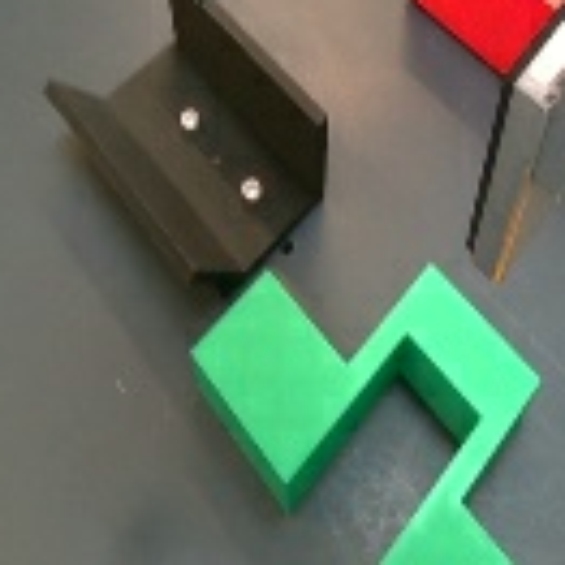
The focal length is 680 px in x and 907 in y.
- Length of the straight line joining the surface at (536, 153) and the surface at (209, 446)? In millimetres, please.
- 221 millimetres
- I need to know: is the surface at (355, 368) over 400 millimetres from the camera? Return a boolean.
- False
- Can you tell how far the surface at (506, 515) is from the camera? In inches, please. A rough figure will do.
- 11 inches
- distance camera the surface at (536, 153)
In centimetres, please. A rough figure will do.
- 11 centimetres
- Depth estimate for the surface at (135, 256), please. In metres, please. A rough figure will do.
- 0.35 metres
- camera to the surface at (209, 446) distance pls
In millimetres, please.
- 308 millimetres
